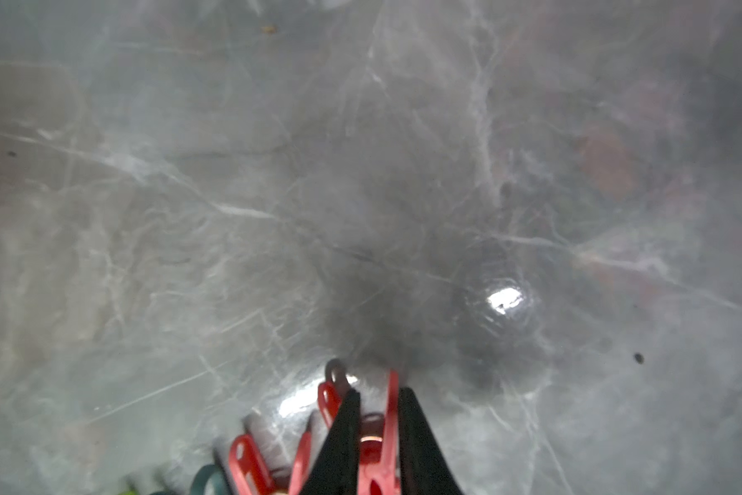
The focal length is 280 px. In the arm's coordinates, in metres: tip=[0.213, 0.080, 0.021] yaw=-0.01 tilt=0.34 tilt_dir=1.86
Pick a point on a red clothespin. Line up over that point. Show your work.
Red clothespin: pixel (384, 443)
Going straight down, the gripper lands at: (372, 404)
Error right in the picture ≈ 0.004 m
Error up in the picture ≈ -0.021 m
Picture right, in the arm's axes = (cos(yaw), sin(yaw)) = (cos(-0.01), sin(-0.01)) = (1.000, -0.010)
Picture up, in the arm's axes = (-sin(yaw), cos(yaw)) = (0.010, 1.000)
Move = error right · picture right + error up · picture up = 0.004 · (1.000, -0.010) + (-0.021) · (0.010, 1.000) = (0.004, -0.021) m
Goal = tip + move = (0.213, 0.080) + (0.004, -0.021) = (0.217, 0.059) m
Distance to move = √(0.004² + (-0.021)²) = 0.021 m
Lined up already (within 0.02 m)? 0.021 ≥ 0.02, so no
